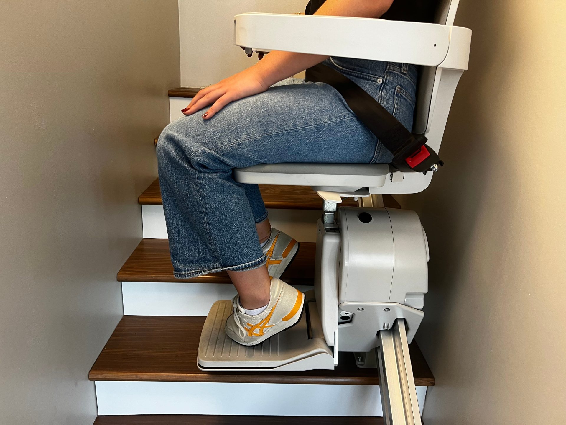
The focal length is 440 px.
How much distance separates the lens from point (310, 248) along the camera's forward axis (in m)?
1.39

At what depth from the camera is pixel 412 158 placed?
0.74m

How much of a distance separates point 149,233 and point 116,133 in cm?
38

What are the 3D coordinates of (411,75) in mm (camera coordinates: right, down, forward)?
(230, -244, 789)

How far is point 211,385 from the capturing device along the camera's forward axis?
1104 millimetres

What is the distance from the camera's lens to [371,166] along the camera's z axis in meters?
0.82

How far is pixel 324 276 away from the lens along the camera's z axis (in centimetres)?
96

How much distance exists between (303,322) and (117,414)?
0.53 metres

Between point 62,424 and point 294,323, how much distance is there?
20.9 inches

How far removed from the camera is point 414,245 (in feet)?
3.01

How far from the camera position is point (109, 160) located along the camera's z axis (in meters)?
1.15

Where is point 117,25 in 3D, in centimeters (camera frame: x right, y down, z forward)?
(-44, -50, 118)

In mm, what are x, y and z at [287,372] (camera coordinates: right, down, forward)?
(12, 389, 1071)

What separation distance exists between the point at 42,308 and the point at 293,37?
682mm

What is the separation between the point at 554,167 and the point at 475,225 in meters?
0.27

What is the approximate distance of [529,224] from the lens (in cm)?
75

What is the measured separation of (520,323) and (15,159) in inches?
35.9

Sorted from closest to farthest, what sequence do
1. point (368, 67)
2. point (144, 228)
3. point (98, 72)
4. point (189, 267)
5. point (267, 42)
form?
point (267, 42), point (368, 67), point (189, 267), point (98, 72), point (144, 228)

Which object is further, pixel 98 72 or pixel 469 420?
pixel 98 72

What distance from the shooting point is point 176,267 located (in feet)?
2.97

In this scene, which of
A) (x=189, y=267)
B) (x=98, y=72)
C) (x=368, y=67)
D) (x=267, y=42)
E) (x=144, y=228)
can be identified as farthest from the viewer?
(x=144, y=228)

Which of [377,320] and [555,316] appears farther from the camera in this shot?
[377,320]

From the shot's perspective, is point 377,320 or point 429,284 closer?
point 377,320
